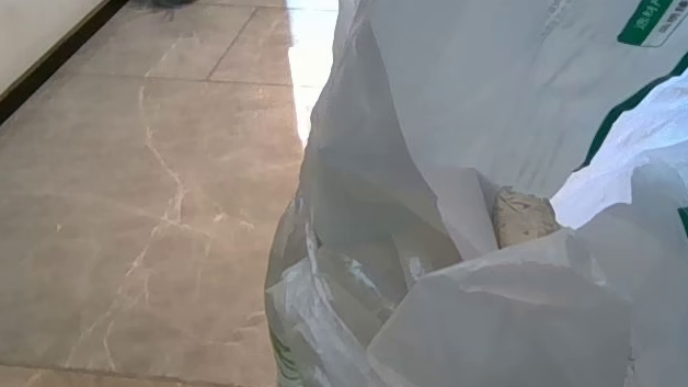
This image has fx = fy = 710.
Is point (4, 107) more distant from the camera than 300 cm?
=> no
Which sits closer to the camera, point (72, 98) or point (227, 235), in this frame?
=> Out of point (72, 98) and point (227, 235), closest to the camera is point (227, 235).
Estimate depth: point (206, 31).
=> Relative to the camera, point (206, 31) sits at a depth of 191 cm.
From this vantage point, how far off is point (92, 224)?
=> The range from the camera to point (92, 224) is 130 cm.
Let me know the depth of point (88, 46).
=> Seen from the camera, point (88, 46) lies at a depth of 187 cm.
How far from the camera would you say point (64, 48) is?
=> The camera depth at point (64, 48) is 181 cm.
